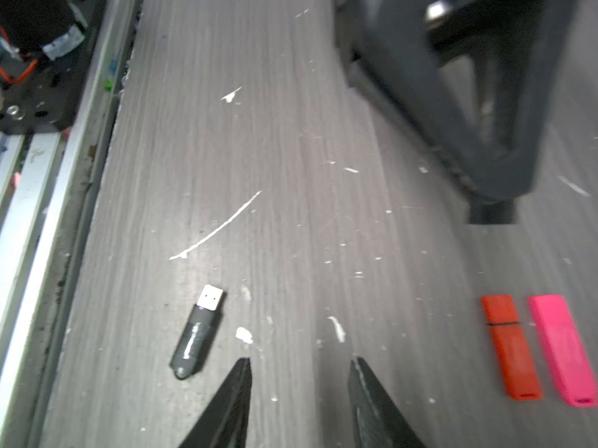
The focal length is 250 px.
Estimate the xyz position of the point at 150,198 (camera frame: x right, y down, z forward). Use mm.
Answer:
(-116, -18, 199)

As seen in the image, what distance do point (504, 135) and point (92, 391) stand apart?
0.796ft

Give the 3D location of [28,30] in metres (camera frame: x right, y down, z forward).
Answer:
(-0.226, -0.151, 0.217)

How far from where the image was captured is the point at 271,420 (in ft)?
0.48

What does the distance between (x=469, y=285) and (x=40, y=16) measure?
391mm

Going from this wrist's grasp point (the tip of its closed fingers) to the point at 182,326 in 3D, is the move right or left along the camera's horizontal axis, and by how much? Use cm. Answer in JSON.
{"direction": "left", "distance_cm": 7.9}

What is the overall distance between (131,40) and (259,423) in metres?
0.35

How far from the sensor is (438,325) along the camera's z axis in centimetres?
16.1

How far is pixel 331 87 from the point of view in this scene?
0.770ft

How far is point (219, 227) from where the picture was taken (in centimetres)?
18.9

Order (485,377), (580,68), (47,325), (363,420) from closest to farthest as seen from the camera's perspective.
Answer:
(363,420)
(485,377)
(47,325)
(580,68)

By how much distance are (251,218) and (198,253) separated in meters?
0.04

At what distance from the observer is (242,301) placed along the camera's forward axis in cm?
17.0

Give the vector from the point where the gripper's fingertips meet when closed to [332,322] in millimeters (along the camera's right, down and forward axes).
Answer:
(19, 9, 69)

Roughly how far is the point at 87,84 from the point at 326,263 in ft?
0.87

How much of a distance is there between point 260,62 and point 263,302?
0.21 metres

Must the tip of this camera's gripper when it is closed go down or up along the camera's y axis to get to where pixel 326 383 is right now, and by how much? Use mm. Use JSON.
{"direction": "down", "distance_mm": 39}

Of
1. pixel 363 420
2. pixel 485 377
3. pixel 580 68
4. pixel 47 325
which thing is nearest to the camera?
pixel 363 420

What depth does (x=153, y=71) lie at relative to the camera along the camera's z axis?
24.7 cm

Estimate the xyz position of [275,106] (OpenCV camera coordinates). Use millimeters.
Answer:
(-21, -99, 228)

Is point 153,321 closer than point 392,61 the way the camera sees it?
No

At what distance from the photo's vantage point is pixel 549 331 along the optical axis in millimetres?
150

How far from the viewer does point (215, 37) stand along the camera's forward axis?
0.860ft

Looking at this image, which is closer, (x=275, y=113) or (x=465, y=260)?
(x=465, y=260)

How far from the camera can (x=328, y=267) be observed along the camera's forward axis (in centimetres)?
17.6

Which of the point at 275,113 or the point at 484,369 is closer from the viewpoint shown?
the point at 484,369

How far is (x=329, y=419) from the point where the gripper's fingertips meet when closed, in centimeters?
7.6
